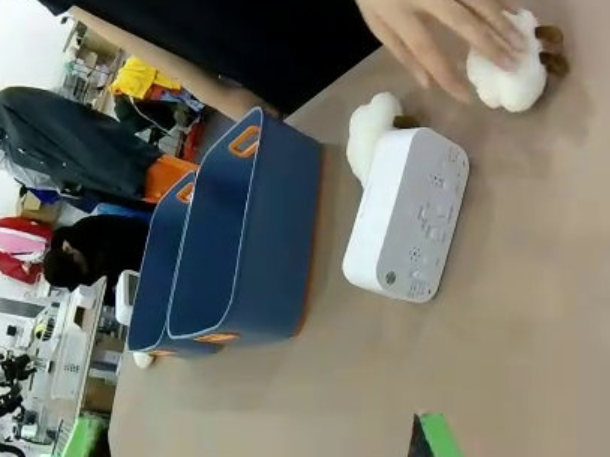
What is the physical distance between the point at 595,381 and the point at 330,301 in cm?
31.2

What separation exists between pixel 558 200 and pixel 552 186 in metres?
0.013

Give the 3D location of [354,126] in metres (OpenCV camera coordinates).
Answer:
(0.053, -0.107, 0.561)

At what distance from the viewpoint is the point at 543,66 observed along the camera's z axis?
394 mm

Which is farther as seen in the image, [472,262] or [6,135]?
[6,135]

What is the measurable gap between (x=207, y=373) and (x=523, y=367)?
1.734 feet

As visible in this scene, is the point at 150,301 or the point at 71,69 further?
the point at 71,69

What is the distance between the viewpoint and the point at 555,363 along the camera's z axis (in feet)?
1.069

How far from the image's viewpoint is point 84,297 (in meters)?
2.133

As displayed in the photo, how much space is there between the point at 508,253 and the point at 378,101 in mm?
221

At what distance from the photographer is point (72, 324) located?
6.991ft

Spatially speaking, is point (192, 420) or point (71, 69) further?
point (71, 69)

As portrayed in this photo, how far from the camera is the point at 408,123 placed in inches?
20.63

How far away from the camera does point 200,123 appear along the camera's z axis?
4410mm

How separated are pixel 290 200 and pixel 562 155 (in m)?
0.323

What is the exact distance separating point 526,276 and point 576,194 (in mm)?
69

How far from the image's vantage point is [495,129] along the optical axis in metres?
0.441

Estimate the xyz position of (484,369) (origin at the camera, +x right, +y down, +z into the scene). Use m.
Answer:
(0.134, 0.100, 0.374)

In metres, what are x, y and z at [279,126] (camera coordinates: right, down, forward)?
(-0.029, -0.121, 0.633)

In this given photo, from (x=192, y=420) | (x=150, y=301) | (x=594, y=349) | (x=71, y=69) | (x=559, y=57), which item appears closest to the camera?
(x=594, y=349)

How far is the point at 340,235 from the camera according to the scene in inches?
23.13

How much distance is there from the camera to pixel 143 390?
1.004m

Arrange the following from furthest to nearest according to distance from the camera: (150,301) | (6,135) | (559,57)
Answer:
1. (6,135)
2. (150,301)
3. (559,57)
